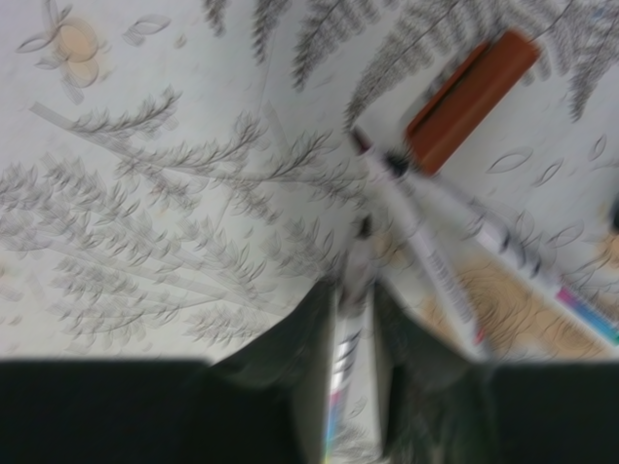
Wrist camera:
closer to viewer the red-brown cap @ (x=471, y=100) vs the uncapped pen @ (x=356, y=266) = red-brown cap
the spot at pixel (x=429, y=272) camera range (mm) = 136
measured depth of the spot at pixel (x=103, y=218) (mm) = 148
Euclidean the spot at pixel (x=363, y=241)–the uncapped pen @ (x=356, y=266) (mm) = 10
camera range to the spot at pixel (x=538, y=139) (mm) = 119
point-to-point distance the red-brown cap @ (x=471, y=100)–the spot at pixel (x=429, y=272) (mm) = 56
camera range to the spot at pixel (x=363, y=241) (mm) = 140
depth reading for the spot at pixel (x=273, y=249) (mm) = 147
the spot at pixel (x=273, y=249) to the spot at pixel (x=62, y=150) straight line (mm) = 71
